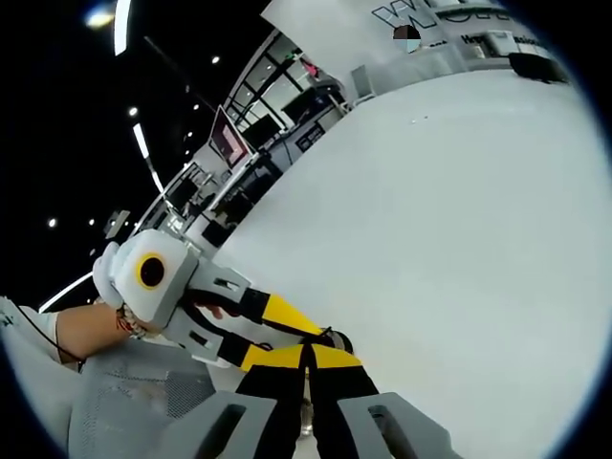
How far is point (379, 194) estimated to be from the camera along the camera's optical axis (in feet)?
0.81

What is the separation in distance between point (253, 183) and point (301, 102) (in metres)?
1.38

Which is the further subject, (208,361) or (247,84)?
(247,84)

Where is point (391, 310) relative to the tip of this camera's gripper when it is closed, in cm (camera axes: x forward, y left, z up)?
(1.3, -5.9, 1.1)

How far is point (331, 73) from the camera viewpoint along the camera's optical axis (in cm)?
156.6

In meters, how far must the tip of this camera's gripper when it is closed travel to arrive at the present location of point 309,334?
0.01

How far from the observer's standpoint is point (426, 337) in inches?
4.21

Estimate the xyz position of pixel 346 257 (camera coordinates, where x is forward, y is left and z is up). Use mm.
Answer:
(209, -40, -15)

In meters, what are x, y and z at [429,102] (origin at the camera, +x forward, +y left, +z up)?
(0.361, -0.320, 0.372)

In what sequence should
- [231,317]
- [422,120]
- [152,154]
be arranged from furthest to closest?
[152,154]
[422,120]
[231,317]

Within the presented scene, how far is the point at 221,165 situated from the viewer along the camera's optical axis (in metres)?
4.23

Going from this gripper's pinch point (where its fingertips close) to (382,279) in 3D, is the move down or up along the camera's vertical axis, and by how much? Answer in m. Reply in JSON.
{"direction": "up", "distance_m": 0.031}

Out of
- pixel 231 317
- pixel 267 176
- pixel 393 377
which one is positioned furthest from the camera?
pixel 267 176

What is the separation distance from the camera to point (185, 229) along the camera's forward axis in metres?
3.10

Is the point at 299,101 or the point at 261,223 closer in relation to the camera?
the point at 261,223

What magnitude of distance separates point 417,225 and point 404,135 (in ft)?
0.83

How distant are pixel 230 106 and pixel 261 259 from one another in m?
4.18

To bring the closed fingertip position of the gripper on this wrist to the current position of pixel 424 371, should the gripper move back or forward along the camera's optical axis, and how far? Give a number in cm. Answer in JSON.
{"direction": "back", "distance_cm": 3.3}

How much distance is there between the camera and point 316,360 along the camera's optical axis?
83 millimetres

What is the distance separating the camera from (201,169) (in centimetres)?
405.3

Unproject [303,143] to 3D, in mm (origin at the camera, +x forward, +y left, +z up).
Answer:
(1859, 46, 1008)

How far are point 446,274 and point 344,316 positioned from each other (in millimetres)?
90

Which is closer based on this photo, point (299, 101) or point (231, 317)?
point (231, 317)

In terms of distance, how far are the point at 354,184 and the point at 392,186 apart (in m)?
0.08

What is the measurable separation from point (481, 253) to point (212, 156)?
5125 millimetres

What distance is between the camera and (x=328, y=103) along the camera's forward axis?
1.88 metres

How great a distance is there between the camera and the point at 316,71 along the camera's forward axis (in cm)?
158.5
